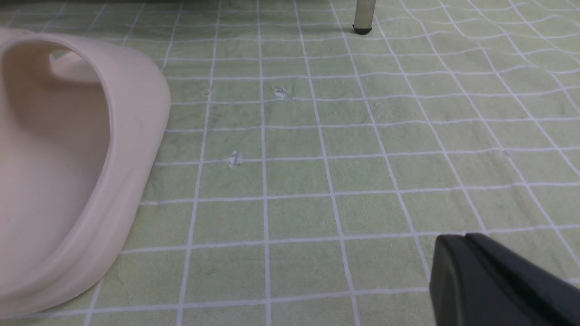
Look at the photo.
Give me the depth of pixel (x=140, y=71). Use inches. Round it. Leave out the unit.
13

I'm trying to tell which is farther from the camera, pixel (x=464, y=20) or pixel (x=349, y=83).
pixel (x=464, y=20)

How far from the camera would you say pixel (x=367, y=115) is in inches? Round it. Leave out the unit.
14

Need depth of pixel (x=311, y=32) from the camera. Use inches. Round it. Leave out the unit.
19

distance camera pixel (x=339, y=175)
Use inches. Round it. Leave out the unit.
12

